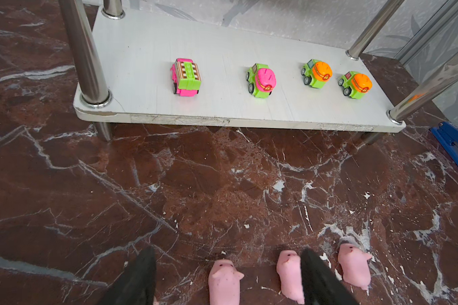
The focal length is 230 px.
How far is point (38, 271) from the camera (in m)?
0.21
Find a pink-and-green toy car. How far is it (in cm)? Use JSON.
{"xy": [186, 78], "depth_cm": 25.5}
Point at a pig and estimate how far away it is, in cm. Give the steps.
Location: (224, 279)
Edge pixels: (209, 287), (240, 293)
Size in pixels = √((240 - 209)² + (293 - 287)²) = 32 px
Real size ≈ 3.1 cm
Distance = focal length · real size / size in pixels = 230 · 3.1 / 32 = 22.3 cm
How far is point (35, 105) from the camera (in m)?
0.29
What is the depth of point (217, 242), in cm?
26.4
